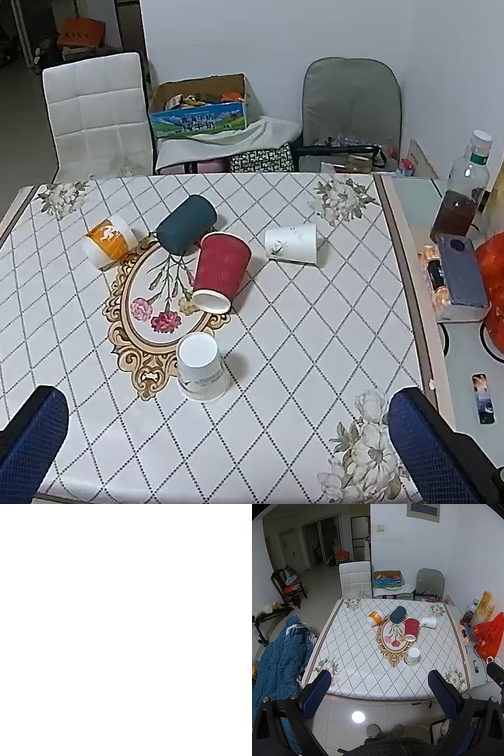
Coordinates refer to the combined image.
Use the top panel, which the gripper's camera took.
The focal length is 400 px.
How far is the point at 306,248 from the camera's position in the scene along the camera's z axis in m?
0.740

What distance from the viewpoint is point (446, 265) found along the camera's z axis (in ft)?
2.161

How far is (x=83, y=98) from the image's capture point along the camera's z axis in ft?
4.168

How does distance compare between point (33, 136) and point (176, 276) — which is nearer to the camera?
point (176, 276)

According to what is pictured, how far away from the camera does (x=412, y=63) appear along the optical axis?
1.255 meters

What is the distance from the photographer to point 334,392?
1.904ft

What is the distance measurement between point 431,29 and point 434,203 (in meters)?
0.695

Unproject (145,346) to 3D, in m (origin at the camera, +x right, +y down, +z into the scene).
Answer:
(-0.173, 0.154, 0.636)

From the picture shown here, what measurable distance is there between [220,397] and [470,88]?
0.995 m

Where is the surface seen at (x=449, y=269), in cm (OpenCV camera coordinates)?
(34.8, 2.7, 65.2)

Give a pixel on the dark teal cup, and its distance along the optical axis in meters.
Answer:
(184,224), 0.745 meters

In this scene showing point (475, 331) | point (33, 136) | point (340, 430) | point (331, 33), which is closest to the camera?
point (340, 430)

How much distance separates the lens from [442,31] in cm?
103.9

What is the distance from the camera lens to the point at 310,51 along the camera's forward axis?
1.275 metres

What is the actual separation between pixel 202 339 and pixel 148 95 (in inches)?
46.08

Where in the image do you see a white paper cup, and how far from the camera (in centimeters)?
(292, 243), 74.7 centimeters

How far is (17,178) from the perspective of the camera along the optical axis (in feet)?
7.652

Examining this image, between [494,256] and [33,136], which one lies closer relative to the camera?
[494,256]

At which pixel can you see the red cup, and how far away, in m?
[220, 270], 0.671 m

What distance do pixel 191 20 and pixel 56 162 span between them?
64.85 inches

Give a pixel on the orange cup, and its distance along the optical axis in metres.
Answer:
[109, 239], 0.738 metres
